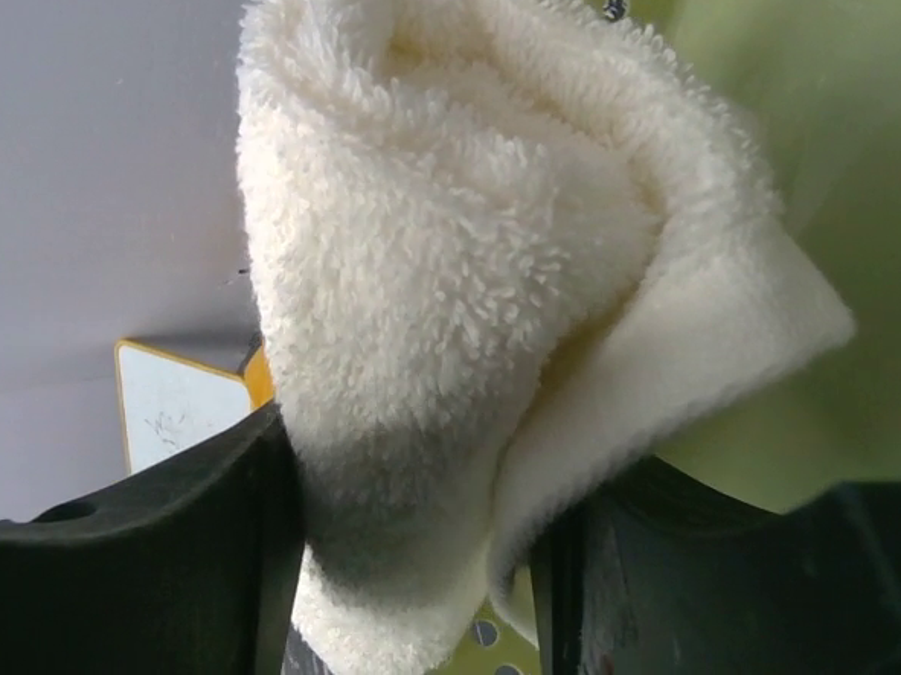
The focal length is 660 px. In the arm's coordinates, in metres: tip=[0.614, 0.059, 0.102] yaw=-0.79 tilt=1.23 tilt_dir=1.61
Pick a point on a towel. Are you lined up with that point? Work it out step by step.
Towel: at (538, 285)
Spot straight below the gripper: (669, 354)
Offset right in the picture ≈ 0.057 m (measured parallel to the ground, though from here the point appears left of the landing spot)
Offset up in the picture ≈ 0.032 m
Picture right, in the arm's axes = (cos(yaw), sin(yaw)) = (cos(-0.79), sin(-0.79)) = (0.704, -0.710)
Picture up, in the arm's axes = (-sin(yaw), cos(yaw)) = (0.710, 0.704)
Move = offset right × picture right + offset up × picture up = 0.057 × (0.704, -0.710) + 0.032 × (0.710, 0.704) = (0.063, -0.018) m
Goal = tip + move = (0.614, 0.059) + (0.063, -0.018) = (0.677, 0.041) m
Distance to move = √(0.063² + (-0.018)²) = 0.066 m
Lined up (within 0.02 m)? 0.066 ≥ 0.02, so no
